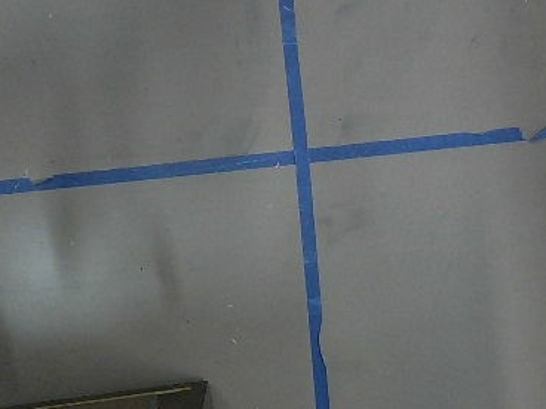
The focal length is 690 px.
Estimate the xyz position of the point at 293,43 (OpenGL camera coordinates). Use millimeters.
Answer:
(13, 108, -472)

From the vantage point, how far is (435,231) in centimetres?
48.4

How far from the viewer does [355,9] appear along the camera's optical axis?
0.471 meters

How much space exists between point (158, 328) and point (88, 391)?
69 millimetres

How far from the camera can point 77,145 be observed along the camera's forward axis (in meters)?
0.473

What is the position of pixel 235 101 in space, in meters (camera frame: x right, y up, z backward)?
(-0.026, 0.070, -0.474)

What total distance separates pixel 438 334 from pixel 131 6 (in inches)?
12.21

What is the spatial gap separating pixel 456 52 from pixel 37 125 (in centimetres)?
28.8

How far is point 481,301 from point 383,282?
0.071 metres

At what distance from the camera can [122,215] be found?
1.566 feet

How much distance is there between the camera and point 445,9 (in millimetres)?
473

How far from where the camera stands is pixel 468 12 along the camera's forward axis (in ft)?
1.553

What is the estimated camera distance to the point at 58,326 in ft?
1.582

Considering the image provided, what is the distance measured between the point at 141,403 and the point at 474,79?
0.309m

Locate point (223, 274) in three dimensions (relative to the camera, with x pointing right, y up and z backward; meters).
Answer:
(-0.035, -0.050, -0.483)

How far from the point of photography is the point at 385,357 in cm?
49.0

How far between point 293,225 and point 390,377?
13.1 cm

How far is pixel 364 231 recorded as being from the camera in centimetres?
48.3
